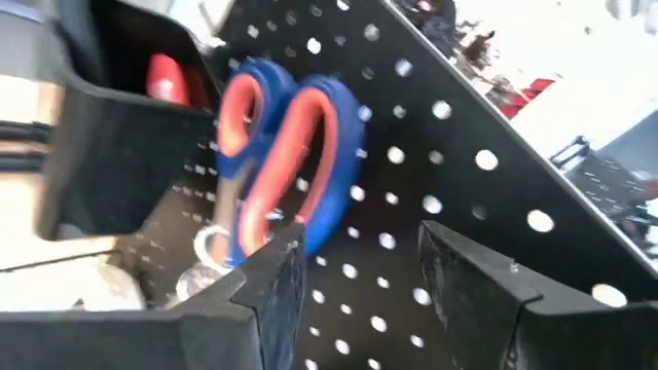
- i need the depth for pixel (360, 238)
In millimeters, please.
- 156 mm
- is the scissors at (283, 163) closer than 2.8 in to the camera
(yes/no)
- no
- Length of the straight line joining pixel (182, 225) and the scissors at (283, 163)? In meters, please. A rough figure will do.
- 0.14 m
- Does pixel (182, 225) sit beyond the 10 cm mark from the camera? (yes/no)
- yes
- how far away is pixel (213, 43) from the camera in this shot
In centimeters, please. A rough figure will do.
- 22 cm
